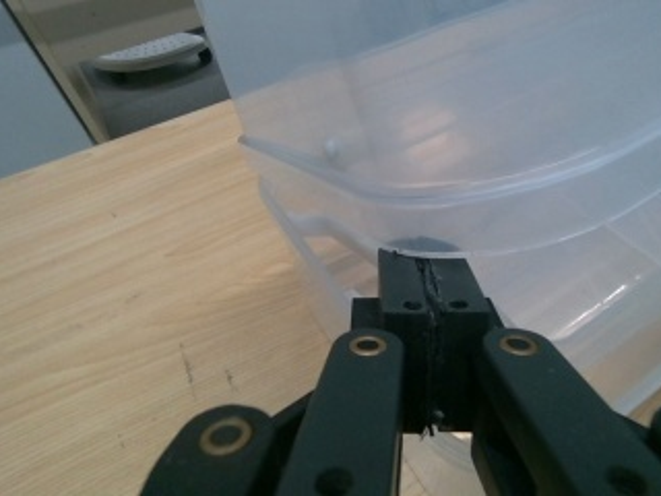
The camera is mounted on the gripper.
(1) depth from camera for the point at (195, 244)
(a) 0.041 meters
(b) 0.346 meters
(c) 0.083 meters
(d) 0.170 meters
Solution: (b)
(2) depth from camera for the point at (112, 364)
(a) 0.287 meters
(b) 0.622 meters
Solution: (a)
(3) depth from camera for the point at (655, 292)
(a) 0.396 meters
(b) 0.216 meters
(c) 0.118 meters
Solution: (b)
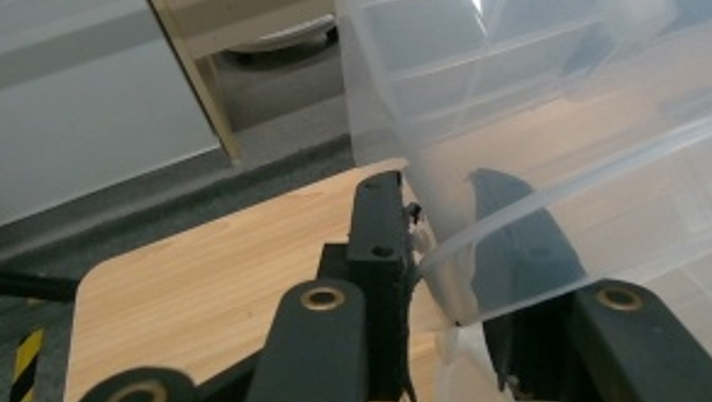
(4) depth from camera for the point at (57, 28)
(a) 0.122 meters
(b) 0.558 meters
(c) 0.261 meters
(d) 1.192 meters
Solution: (d)
(5) depth from camera for the point at (274, 298)
(a) 0.400 meters
(b) 0.699 meters
(c) 2.142 meters
(d) 1.224 meters
Solution: (a)
(6) depth from camera for the point at (330, 303)
(a) 0.025 meters
(b) 0.128 meters
(c) 0.074 meters
(d) 0.043 meters
Solution: (c)
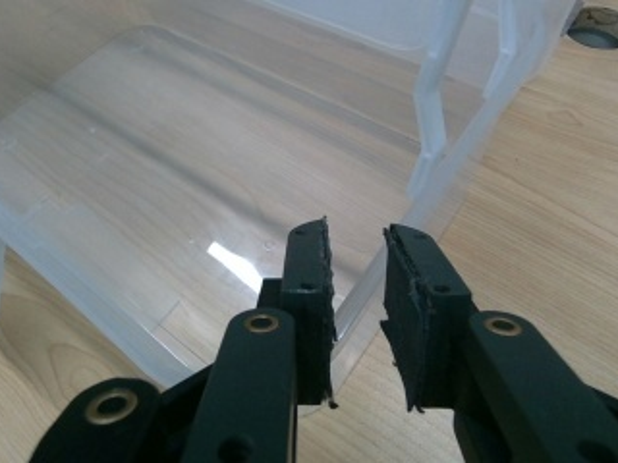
(7) depth from camera for the point at (601, 359)
(a) 0.185 meters
(b) 0.041 meters
(c) 0.087 meters
(d) 0.392 meters
Solution: (a)
(8) depth from camera for the point at (365, 433)
(a) 0.344 meters
(b) 0.180 meters
Solution: (b)
(9) depth from camera for the point at (456, 105)
(a) 0.576 meters
(b) 0.274 meters
Solution: (b)
